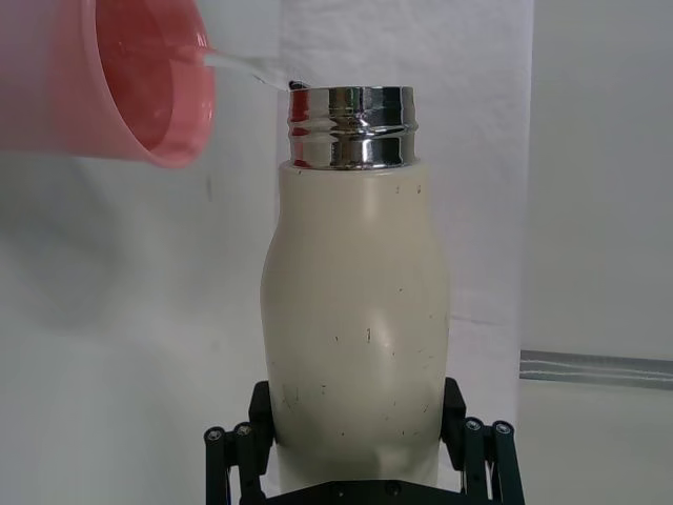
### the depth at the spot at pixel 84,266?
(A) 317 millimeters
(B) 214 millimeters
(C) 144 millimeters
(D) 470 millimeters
B

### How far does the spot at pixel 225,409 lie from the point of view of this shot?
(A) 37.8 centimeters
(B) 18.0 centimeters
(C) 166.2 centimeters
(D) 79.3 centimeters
A

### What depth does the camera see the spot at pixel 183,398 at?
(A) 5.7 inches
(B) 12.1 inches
B

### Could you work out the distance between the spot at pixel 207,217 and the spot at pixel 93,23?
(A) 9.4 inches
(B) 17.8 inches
A

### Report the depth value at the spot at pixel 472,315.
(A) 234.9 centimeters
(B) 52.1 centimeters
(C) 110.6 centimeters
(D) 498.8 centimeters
B

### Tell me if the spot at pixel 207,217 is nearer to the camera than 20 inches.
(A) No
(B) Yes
B

